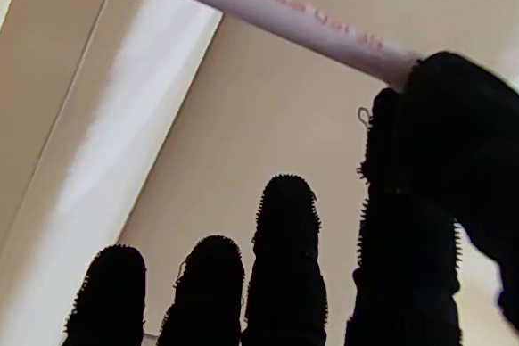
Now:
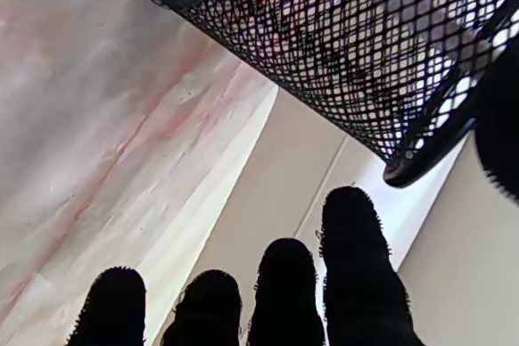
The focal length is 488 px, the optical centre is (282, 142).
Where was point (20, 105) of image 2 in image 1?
out of view
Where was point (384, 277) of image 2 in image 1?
on the gripper
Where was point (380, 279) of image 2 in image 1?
on the gripper
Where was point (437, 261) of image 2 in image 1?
[207, 123]
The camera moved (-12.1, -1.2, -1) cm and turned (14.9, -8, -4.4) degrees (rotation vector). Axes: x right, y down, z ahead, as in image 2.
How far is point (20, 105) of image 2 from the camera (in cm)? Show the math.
Same point in image 1: out of view, so can't triangulate
Estimated depth ≈ 13.7 cm
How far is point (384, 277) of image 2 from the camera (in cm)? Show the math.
Same point in image 1: it moves with the camera, so can't triangulate
Estimated depth ≈ 10.3 cm
